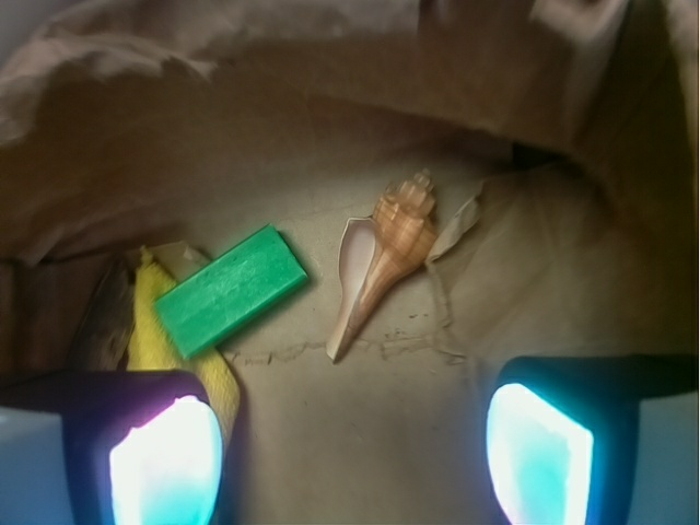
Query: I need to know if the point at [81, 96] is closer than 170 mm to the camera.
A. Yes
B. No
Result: A
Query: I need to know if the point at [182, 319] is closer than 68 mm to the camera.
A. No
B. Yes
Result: A
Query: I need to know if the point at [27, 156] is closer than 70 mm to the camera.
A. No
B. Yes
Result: A
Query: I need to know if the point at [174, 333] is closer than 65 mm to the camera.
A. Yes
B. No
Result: B
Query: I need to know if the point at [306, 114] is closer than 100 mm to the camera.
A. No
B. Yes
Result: A
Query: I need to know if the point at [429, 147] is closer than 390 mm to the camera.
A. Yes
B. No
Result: A
